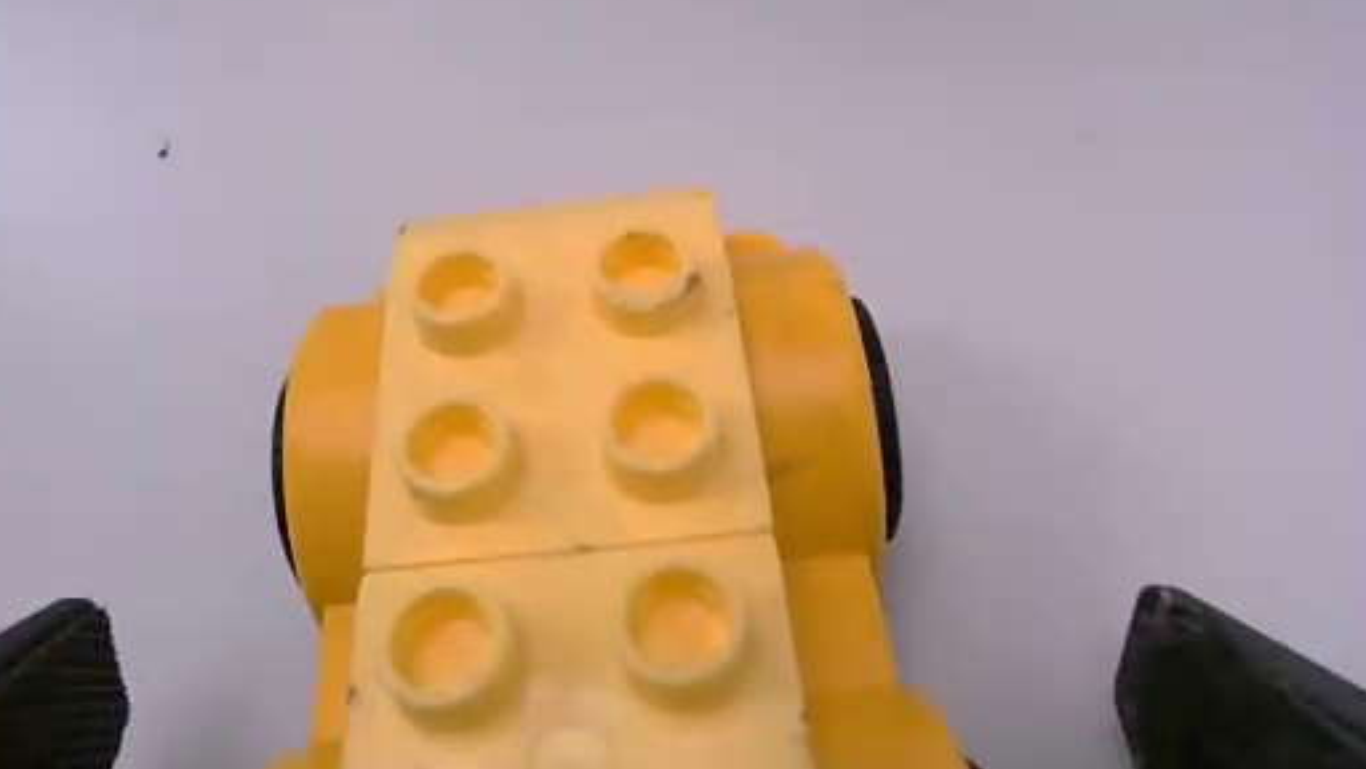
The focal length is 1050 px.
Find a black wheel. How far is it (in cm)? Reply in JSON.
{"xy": [863, 316], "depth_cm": 10.5}
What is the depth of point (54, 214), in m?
0.168
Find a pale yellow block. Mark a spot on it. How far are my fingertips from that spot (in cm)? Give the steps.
Where the fingertips would meet: pixel (616, 652), depth ≈ 9.5 cm
Pale yellow block: pixel (513, 751), depth ≈ 6.9 cm
Forward = object depth - fingertip depth = 6.9 - 9.5 = -2.6 cm
Right of the fingertips ≈ -0.7 cm
Down from the fingertips ≈ -0.3 cm
Distance = √(forward² + right² + down²) = √((-2.6)² + (-0.7)² + (-0.3)²) = 2.7 cm
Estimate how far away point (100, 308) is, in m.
0.153
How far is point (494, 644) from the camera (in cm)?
7.1
